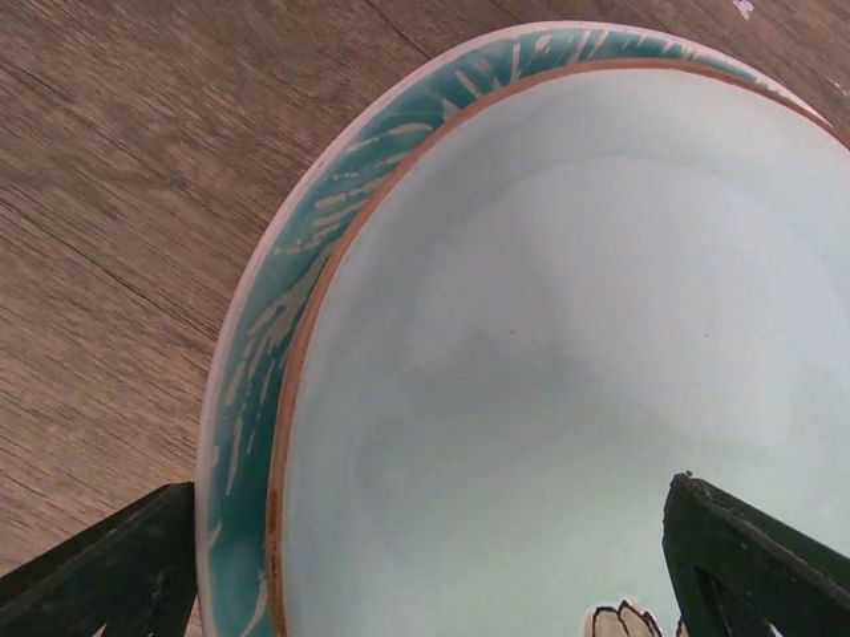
Question: Imagine wiping the image blank with a sideways stroke beginning at the right border. Does the white dish at (x=586, y=304) vanish ahead of the centre point?
Answer: yes

Question: Suppose the planner flips the frame vertically. Which side, right or left, holds the teal-patterned plate at (x=290, y=255)?
Answer: left

